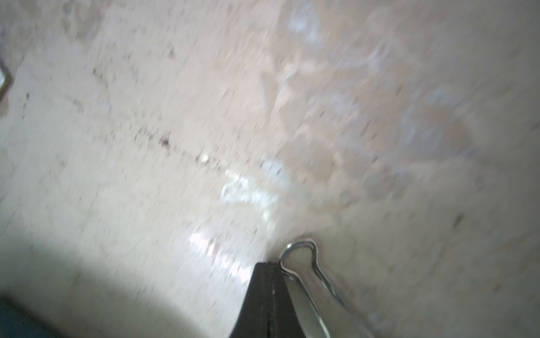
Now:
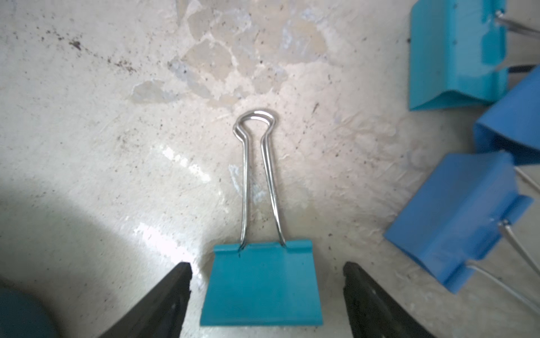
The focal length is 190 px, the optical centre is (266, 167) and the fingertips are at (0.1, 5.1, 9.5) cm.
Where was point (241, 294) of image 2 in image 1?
out of view
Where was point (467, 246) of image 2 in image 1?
out of view
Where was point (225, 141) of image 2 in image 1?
[333, 254]
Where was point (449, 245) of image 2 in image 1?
out of view
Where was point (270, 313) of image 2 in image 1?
out of view
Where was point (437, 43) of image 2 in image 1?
out of view
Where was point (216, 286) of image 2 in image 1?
out of view
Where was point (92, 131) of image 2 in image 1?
[185, 231]
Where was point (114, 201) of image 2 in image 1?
[210, 308]
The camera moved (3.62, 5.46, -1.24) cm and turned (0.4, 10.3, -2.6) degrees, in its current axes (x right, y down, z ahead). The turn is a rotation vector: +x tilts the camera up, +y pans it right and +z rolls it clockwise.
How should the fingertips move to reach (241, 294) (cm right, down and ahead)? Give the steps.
In image 1: out of view, so can't triangulate
Depth ≈ 8.3 cm
Right of the camera ≈ -1.1 cm
Down from the camera ≈ 5.2 cm
From the fingertips = (right, down, depth) − fingertips = (-1.1, 5.2, 8.3) − (0.1, 5.1, 9.5) = (-1.2, 0.1, -1.2) cm
If I closed now, would that point be between the fingertips? yes
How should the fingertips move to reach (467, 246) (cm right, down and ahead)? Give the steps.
In image 1: out of view, so can't triangulate
Depth ≈ 8.0 cm
Right of the camera ≈ 8.5 cm
Down from the camera ≈ 3.1 cm
From the fingertips = (right, down, depth) − fingertips = (8.5, 3.1, 8.0) − (0.1, 5.1, 9.5) = (8.4, -2.0, -1.5) cm
If I closed now, would that point be between the fingertips? no
